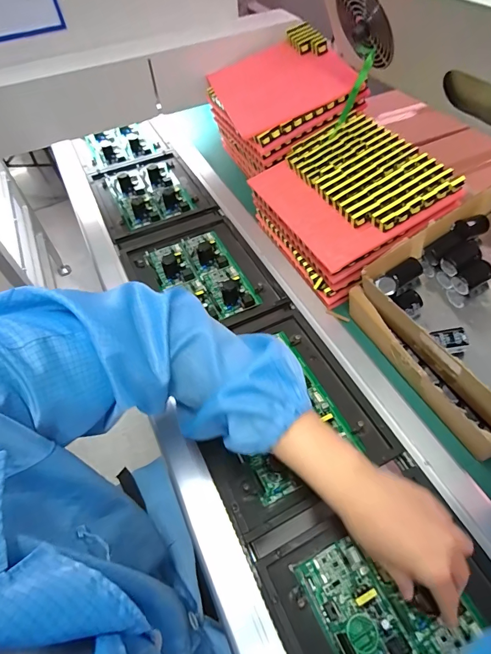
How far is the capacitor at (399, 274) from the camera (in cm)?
50.0
